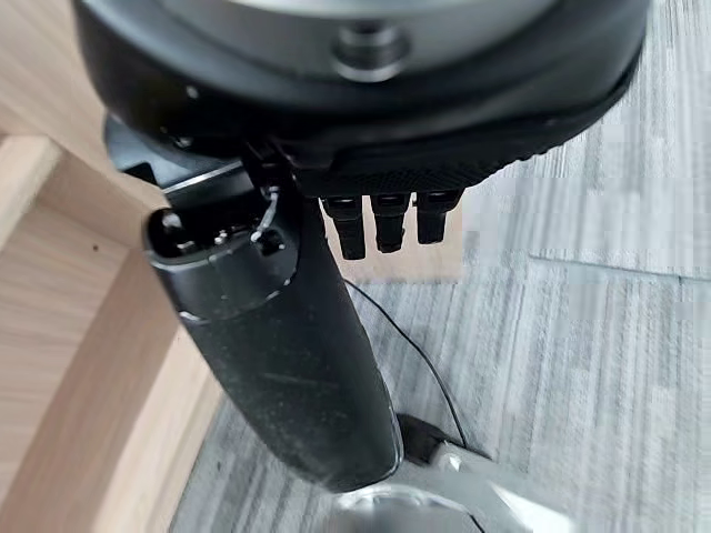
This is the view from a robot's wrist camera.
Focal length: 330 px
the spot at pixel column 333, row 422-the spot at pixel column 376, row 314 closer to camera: the spot at pixel column 333, row 422
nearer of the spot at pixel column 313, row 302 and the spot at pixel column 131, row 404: the spot at pixel column 313, row 302
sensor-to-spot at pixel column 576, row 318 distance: 578 mm
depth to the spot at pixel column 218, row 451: 637 mm
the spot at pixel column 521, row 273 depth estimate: 630 mm
